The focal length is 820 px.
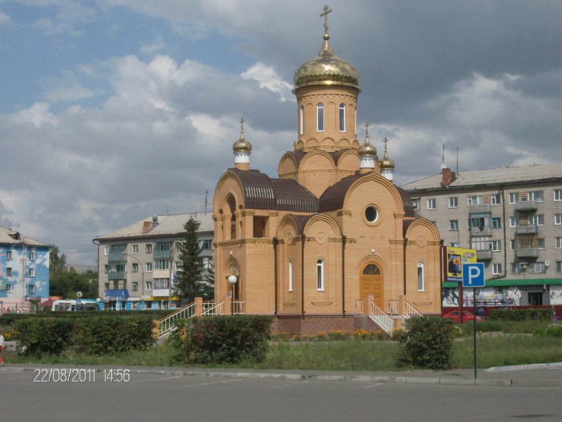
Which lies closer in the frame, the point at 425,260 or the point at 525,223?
the point at 425,260

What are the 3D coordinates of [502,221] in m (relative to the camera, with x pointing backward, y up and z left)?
(-62.78, -0.79, -17.01)

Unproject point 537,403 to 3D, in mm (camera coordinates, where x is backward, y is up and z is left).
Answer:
(-12531, -2939, -3931)

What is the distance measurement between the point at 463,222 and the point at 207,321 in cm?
4765

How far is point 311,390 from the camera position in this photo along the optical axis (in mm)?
14891

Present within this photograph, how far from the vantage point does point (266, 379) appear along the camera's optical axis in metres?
17.2

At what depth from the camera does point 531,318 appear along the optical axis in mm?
39906

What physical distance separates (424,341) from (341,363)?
2.01 m

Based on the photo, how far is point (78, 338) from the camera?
22.3 metres

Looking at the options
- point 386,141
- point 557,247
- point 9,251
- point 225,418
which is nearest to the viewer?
point 225,418

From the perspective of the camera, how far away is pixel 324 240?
33094mm

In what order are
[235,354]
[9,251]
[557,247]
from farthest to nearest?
[9,251] → [557,247] → [235,354]

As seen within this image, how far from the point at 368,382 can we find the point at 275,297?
58.9 ft

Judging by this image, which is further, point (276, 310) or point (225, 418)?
point (276, 310)

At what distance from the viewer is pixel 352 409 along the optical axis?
39.2ft

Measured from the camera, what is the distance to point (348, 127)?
37531mm

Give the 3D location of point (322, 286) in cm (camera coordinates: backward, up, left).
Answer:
(-3294, -305, -169)

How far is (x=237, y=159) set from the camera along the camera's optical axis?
36000 millimetres

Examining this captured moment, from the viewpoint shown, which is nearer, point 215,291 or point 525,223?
point 215,291

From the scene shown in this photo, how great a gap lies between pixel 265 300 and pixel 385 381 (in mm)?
17899

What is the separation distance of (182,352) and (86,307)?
4968 cm

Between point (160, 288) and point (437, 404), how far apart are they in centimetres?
6174

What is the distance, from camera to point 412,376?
16641 mm
